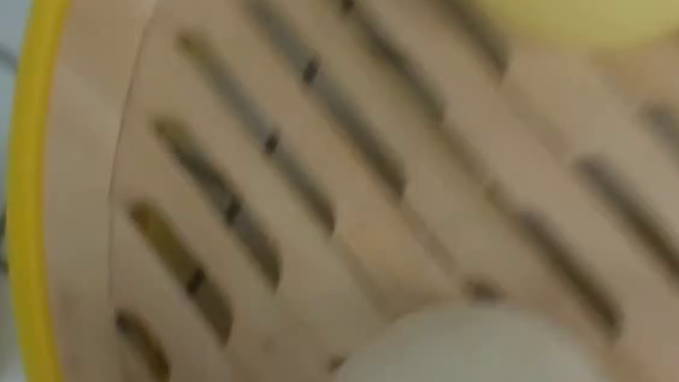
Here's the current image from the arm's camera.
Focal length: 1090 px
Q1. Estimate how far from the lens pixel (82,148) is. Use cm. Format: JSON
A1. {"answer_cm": 23.0}

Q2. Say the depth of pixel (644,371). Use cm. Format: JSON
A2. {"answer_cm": 20.0}

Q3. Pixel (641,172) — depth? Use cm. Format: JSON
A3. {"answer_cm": 20.8}

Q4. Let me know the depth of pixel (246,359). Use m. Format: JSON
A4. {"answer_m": 0.219}

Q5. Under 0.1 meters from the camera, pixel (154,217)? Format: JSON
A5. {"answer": false}

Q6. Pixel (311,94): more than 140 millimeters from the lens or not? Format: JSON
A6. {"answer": true}

